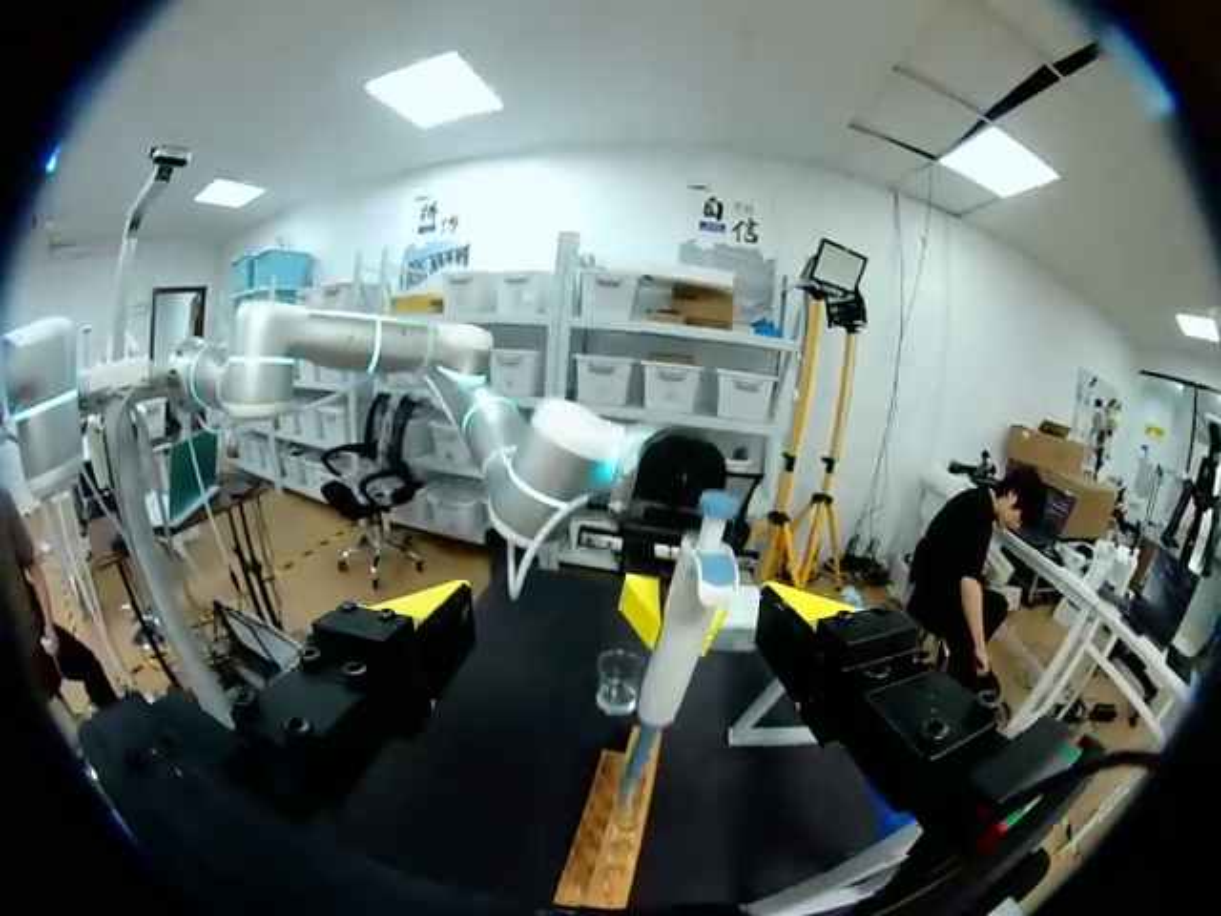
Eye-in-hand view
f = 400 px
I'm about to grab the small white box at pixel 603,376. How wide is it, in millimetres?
Around 248 mm, I'd say.

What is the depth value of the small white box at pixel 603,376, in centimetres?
It's 190.6 cm away.

